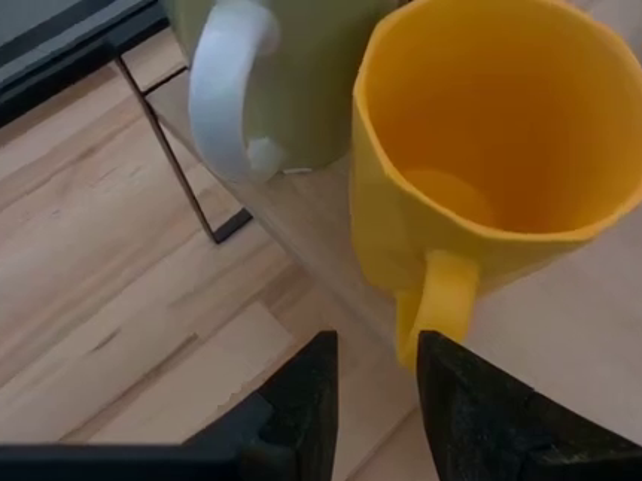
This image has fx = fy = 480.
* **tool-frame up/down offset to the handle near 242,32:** 0.072 metres up.
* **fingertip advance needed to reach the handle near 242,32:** 0.048 metres.
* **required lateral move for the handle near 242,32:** Left.
